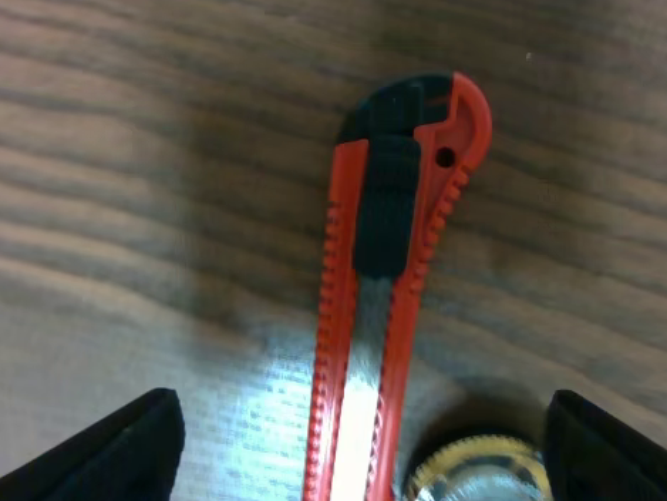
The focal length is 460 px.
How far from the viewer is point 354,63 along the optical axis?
0.119 metres

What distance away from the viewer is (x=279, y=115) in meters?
0.122

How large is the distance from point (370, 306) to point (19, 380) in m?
0.104

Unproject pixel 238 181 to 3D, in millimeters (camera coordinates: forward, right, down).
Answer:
(125, -25, -18)

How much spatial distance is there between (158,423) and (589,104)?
12.6 cm

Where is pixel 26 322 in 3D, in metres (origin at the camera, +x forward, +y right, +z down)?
(0.134, -0.086, 0.020)

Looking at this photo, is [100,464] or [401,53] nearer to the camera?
[100,464]

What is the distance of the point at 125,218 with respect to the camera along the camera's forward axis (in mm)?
128

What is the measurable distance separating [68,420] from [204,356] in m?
0.045

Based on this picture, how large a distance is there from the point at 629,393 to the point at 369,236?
89mm

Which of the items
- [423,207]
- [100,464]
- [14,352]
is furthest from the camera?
[14,352]

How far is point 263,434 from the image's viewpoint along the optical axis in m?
0.134

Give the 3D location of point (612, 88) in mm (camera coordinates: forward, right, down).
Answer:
(116, 73, -42)

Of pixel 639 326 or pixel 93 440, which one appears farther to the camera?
pixel 639 326

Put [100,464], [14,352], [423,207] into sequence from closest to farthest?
[100,464] → [423,207] → [14,352]

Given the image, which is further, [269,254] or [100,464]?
[269,254]

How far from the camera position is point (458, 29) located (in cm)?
11.7

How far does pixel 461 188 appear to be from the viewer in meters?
0.122

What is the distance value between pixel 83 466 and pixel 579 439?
0.259 feet

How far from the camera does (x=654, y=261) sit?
0.121 metres

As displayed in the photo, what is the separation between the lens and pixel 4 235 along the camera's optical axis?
131 millimetres

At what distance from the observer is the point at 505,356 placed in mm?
127

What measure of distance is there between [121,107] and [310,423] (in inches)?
3.85
